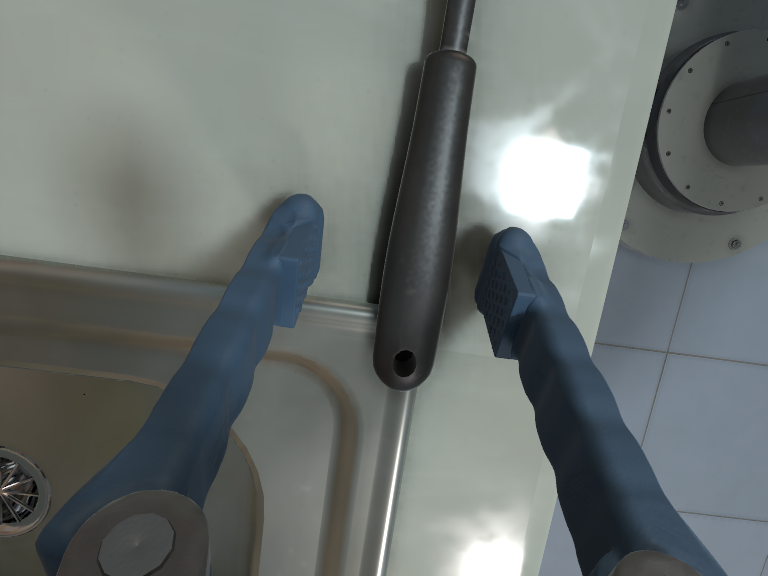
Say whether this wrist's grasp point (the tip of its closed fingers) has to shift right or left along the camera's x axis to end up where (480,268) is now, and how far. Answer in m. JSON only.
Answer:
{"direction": "right", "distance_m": 0.032}

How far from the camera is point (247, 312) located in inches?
4.60

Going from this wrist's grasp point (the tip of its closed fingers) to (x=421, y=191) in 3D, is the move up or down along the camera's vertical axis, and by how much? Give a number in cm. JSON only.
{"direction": "up", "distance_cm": 2.1}

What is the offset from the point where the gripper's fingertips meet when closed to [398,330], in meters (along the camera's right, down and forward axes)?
(-0.001, 0.028, 0.003)

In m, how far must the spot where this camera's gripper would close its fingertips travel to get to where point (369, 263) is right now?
0.020

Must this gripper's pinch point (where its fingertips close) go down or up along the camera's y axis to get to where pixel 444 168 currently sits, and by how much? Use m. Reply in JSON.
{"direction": "up", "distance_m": 0.029}

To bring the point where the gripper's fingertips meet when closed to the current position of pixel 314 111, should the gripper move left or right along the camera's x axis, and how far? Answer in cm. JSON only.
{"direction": "left", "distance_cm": 3.3}

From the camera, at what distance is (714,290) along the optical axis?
1082 mm

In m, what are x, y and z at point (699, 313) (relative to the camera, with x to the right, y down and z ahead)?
(0.716, 0.058, 1.093)

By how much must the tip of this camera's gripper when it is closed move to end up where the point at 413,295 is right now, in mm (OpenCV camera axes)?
(4, 15, -1)

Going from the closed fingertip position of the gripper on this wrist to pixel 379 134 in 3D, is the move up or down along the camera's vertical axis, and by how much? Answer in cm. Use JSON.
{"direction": "up", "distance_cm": 4.5}

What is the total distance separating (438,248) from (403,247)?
13 millimetres

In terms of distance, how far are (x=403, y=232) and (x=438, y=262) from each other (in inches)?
0.65

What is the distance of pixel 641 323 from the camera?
43.08 inches

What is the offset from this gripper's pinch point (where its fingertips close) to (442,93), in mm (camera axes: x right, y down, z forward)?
(13, -53, -15)

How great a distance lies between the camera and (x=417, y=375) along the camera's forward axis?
184 mm

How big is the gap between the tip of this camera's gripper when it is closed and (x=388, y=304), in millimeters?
19

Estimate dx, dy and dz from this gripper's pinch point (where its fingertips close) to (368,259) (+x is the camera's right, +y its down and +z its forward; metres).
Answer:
(-0.013, 0.001, 0.015)

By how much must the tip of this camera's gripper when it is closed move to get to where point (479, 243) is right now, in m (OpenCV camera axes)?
(0.031, -0.005, 0.015)

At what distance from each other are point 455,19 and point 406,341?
0.111m
